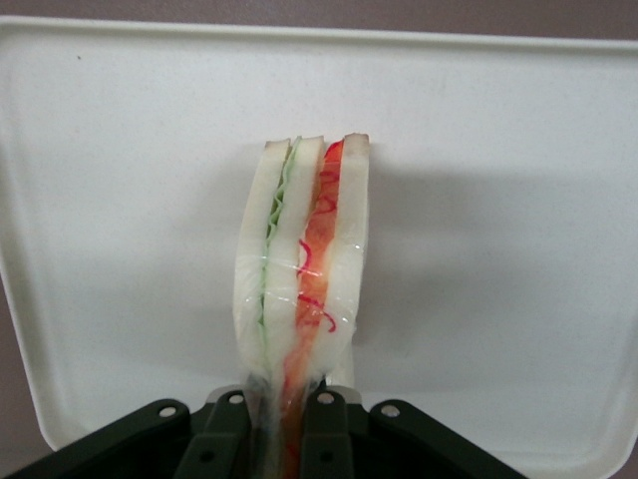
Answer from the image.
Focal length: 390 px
The distance between the lens and the point at (465, 221) is 20.9 cm.
A straight line from the point at (282, 426) to the point at (279, 104) would be 14.6 cm long.
When the point at (279, 104) and the point at (261, 382) are compared by camera distance, the farther is the point at (279, 104).
The distance between the lens and the point at (37, 92) is 19.1 cm.
From where the picture was taken, the point at (282, 426) is about 11.2 cm away.
The point at (466, 68) has a depth from the camera of 18.5 cm.
The range from the camera to the point at (365, 125) is 19.4 cm.
